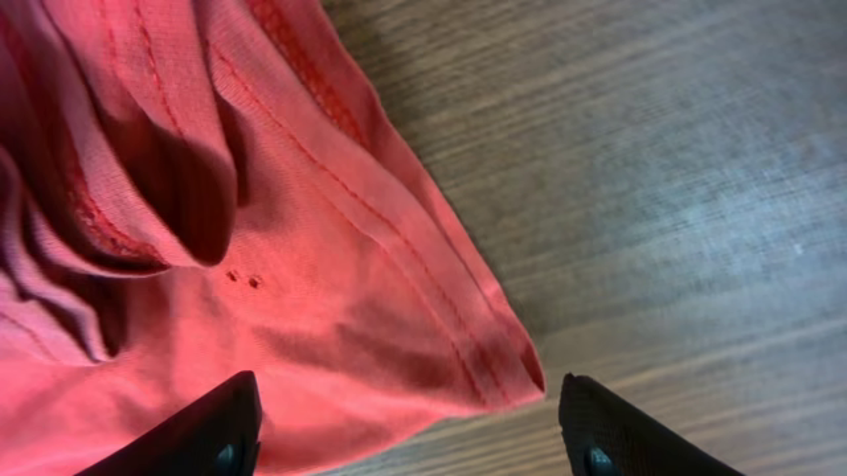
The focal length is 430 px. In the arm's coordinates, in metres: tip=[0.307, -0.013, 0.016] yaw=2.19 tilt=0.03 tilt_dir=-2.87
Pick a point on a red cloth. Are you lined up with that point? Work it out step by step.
Red cloth: at (233, 238)
Going straight down, the gripper lands at: (418, 328)
Offset right in the image ≈ -0.048 m
Offset up in the image ≈ 0.026 m
Image right, in the arm's axes = (cos(yaw), sin(yaw)) = (cos(2.19), sin(2.19)) = (-0.580, 0.814)
Image up, in the arm's axes = (-sin(yaw), cos(yaw)) = (-0.814, -0.580)
Move = offset right * image right + offset up * image up = -0.048 * (-0.580, 0.814) + 0.026 * (-0.814, -0.580) = (0.007, -0.054) m
Goal = tip + move = (0.307, -0.013) + (0.007, -0.054) = (0.314, -0.067) m
Length of the move = sqrt(0.007^2 + (-0.054)^2) = 0.054 m
Lined up (within 0.02 m)? 0.054 >= 0.02, so no
